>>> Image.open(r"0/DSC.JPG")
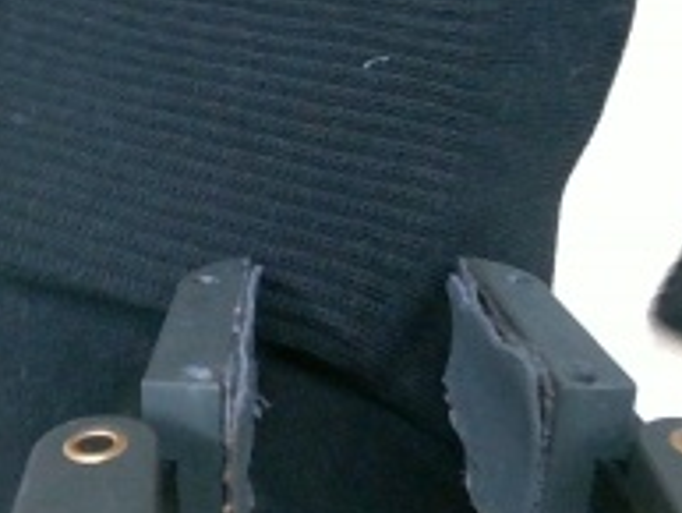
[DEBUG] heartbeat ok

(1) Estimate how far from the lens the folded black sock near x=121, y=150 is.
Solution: about 4.9 inches
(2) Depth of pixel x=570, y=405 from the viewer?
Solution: about 2.8 inches
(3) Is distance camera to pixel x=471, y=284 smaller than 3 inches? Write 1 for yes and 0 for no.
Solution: 0
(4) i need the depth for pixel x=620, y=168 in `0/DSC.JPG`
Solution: about 4.9 inches
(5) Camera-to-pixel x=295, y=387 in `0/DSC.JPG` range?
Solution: about 4.2 inches
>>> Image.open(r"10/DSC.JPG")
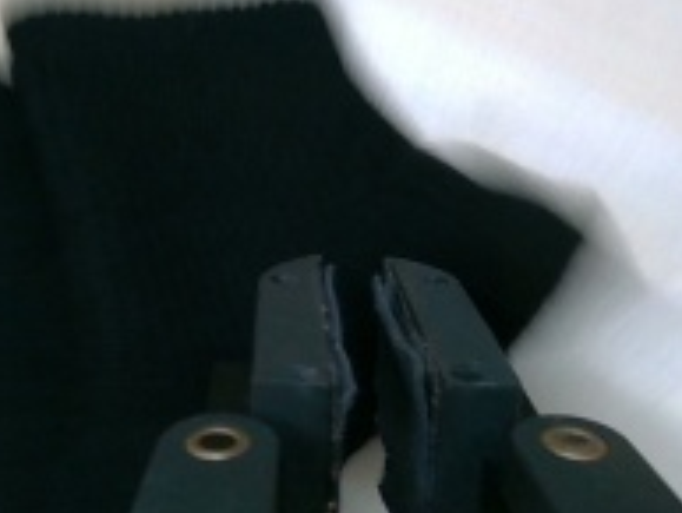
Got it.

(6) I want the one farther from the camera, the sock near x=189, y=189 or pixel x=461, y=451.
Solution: the sock near x=189, y=189
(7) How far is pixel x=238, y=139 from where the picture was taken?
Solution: about 6.7 inches
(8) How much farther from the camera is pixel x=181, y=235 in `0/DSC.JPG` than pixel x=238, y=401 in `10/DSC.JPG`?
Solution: 1.1 inches
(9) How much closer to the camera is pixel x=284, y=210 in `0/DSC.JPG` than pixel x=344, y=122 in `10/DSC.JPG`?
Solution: 2.0 inches
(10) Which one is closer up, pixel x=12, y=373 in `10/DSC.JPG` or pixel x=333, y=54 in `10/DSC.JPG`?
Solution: pixel x=12, y=373 in `10/DSC.JPG`
